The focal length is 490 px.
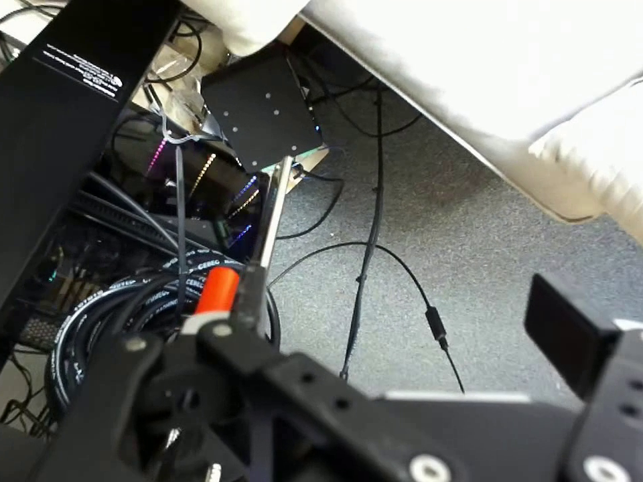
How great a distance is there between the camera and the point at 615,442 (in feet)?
0.25

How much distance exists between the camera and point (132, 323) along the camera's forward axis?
296mm

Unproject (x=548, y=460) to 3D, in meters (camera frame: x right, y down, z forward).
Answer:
(0.037, 0.036, 0.083)

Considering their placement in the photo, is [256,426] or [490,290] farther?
[490,290]

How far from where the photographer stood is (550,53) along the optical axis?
0.36m

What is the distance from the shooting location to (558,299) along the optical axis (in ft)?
0.48

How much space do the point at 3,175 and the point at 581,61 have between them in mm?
394

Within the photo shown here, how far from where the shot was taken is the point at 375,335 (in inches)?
53.73

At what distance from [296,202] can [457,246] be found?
0.40m

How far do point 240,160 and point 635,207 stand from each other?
1.523 ft

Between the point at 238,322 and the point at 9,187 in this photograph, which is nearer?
the point at 238,322

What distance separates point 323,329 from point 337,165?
0.50 meters

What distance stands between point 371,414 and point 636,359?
0.06 m

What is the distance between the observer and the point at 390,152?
1040mm

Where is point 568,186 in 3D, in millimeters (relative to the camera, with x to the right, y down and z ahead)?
(208, -46, 427)

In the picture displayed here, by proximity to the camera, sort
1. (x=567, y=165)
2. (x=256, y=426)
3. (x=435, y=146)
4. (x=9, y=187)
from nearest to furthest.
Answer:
(x=256, y=426)
(x=9, y=187)
(x=567, y=165)
(x=435, y=146)

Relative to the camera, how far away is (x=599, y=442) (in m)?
0.08

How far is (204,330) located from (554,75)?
35.0 centimetres

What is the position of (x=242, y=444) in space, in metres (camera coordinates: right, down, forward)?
(-0.017, 0.044, 0.105)

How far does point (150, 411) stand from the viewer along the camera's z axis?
102 millimetres

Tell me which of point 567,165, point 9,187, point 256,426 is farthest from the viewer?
point 567,165

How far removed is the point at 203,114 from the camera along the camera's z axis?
0.66m

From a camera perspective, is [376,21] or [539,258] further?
[539,258]
